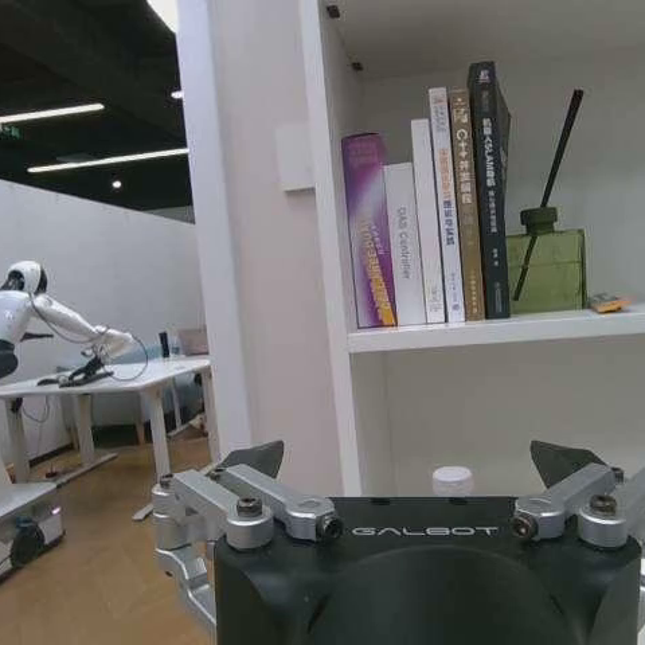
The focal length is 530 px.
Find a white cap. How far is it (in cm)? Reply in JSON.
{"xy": [452, 480], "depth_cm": 50.1}
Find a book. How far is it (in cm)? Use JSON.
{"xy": [362, 148], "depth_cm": 55.3}
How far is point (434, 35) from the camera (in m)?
0.60
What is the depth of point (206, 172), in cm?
76.4
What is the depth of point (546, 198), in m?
0.60
